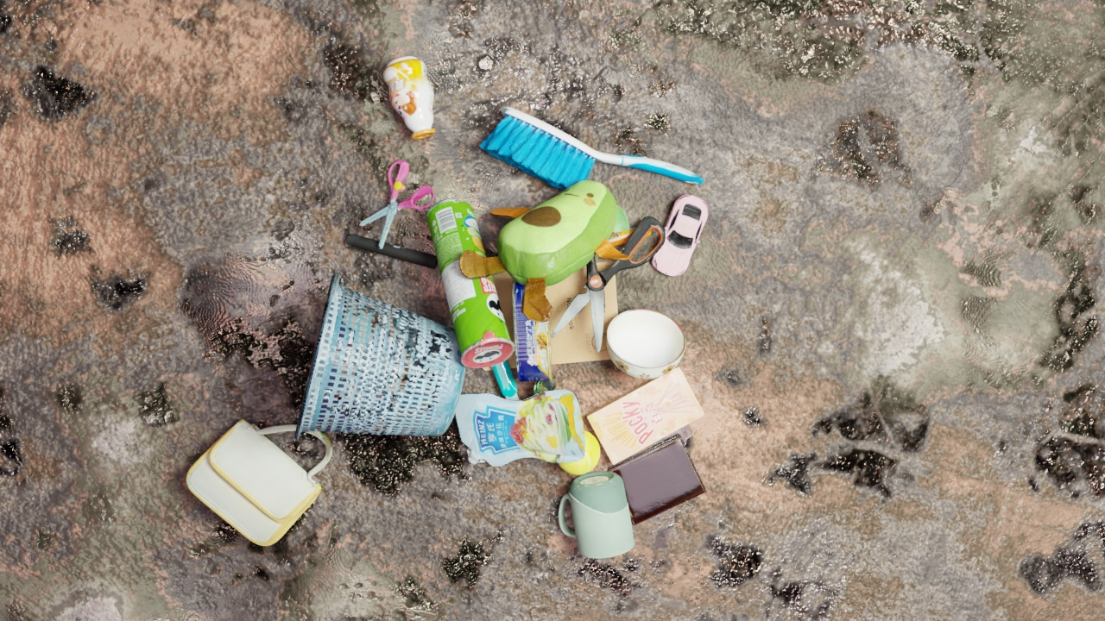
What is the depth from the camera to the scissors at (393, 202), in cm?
112.8
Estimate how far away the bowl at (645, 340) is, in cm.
114.2
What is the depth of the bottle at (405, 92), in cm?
111.4
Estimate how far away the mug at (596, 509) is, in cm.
116.2
